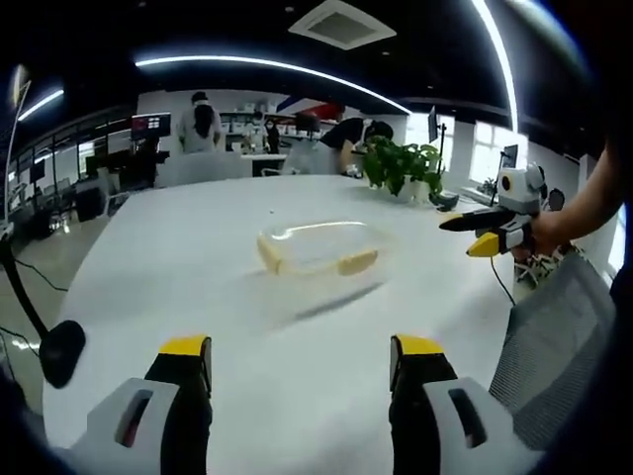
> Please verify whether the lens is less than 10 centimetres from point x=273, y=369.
No.
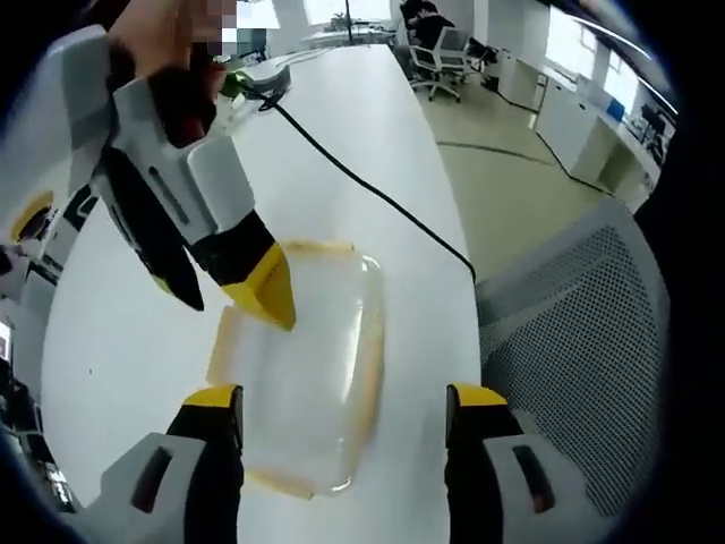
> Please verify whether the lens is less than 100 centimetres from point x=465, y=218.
No.
